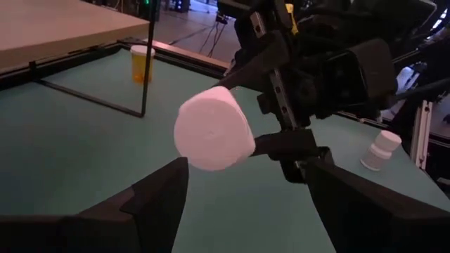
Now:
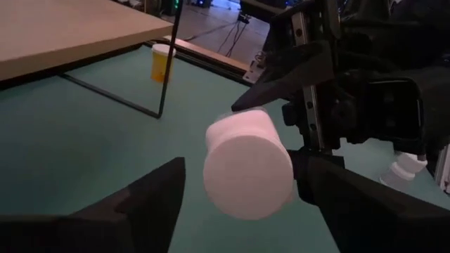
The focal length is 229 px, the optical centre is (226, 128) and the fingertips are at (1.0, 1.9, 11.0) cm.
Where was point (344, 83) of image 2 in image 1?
[305, 66]
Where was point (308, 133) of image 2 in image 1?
[282, 116]
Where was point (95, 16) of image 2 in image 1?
[70, 15]
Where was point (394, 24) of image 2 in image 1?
[349, 14]
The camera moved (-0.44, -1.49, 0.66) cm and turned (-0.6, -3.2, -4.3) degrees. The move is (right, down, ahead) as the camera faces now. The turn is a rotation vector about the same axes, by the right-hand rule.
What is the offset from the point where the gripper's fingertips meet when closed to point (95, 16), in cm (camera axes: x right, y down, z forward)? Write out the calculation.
In image 1: (70, 15)
Lens distortion: small
With the camera's turn undone = (70, 15) rotated by (0.6, 3.2, 4.3) degrees = (96, 5)
Shift in y = 5 − 16 = -11 px
Pixels from centre = 5 − 128 = -123 px
Depth = (focal length × move down − pixels from centre × move ahead) ÷ shift = (229 × (-1.49) − (-123) × 0.66) ÷ (-11) = (-341.21 − (-81.18)) ÷ (-11) = -260.03 ÷ (-11) = 23.6 cm
Right of the camera ≈ -13.7 cm
Down from the camera ≈ -11.7 cm
Offset = (right, down, depth) − fingertips = (-13.7, -11.7, 23.6) − (1.0, 1.9, 11.0) = (-14.7, -13.6, 12.6) cm
Between the fingers? no
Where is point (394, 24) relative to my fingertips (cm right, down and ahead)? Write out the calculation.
In image 1: (349, 14)
Lens distortion: too large to triangulate
Depth by eye ≈ 19.8 cm
Right of the camera ≈ 14.7 cm
Down from the camera ≈ -9.2 cm
Offset = (right, down, depth) − fingertips = (14.7, -9.2, 19.8) − (1.0, 1.9, 11.0) = (13.7, -11.1, 8.8) cm
Between the fingers? no
